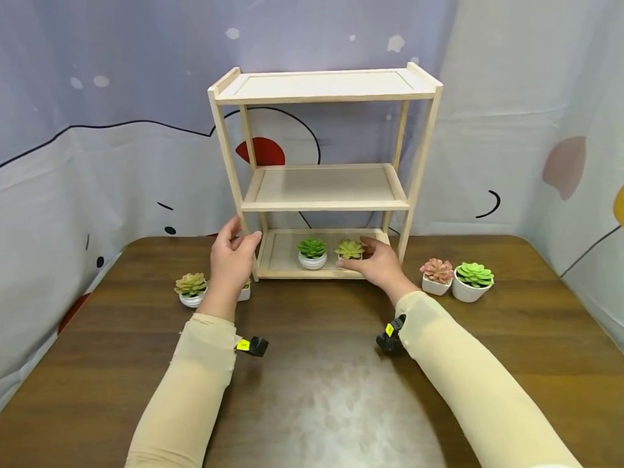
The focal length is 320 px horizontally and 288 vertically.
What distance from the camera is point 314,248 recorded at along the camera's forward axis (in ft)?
2.174

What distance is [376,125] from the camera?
0.641 meters

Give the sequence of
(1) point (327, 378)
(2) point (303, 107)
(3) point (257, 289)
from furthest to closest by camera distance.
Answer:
(3) point (257, 289) → (2) point (303, 107) → (1) point (327, 378)

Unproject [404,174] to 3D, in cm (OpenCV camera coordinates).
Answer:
(18.8, -13.4, 65.6)

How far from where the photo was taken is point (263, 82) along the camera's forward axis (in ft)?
1.651

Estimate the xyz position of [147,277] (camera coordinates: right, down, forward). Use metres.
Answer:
(-0.366, 0.108, 0.698)

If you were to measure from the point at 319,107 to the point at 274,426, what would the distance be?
598mm

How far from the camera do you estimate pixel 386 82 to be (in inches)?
18.98

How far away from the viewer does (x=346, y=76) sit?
523 mm

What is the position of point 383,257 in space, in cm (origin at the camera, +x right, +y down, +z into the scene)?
(13.2, 4.8, 59.0)

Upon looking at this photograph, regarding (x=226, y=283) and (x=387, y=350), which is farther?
(x=387, y=350)

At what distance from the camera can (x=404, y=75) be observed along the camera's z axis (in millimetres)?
501

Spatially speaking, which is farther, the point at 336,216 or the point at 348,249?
the point at 336,216

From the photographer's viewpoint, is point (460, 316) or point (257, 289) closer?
point (460, 316)

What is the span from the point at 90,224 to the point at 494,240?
3.087ft

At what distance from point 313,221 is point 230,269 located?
371 mm

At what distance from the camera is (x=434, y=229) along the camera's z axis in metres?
0.806

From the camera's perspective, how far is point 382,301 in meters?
0.644

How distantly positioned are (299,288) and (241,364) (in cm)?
20.7

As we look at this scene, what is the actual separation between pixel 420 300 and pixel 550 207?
497 millimetres

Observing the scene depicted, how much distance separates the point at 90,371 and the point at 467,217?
85.2 centimetres

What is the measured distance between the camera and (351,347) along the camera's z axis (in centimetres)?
55.7

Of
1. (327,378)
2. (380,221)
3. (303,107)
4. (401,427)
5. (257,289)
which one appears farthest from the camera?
(380,221)
